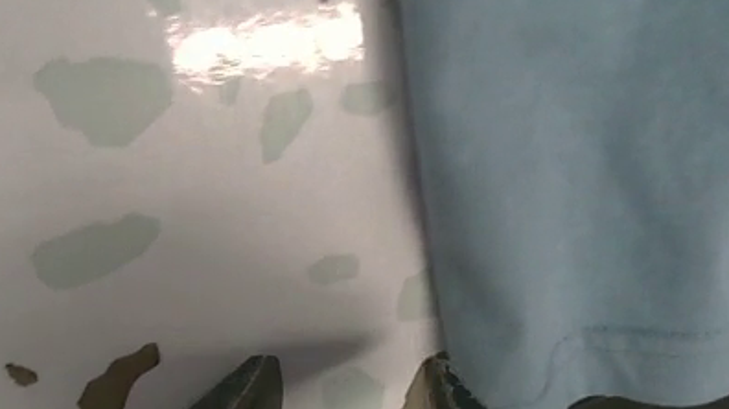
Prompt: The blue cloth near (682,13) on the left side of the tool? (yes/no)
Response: no

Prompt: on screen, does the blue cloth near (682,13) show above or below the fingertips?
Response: above

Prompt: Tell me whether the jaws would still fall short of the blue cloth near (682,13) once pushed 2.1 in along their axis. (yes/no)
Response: yes

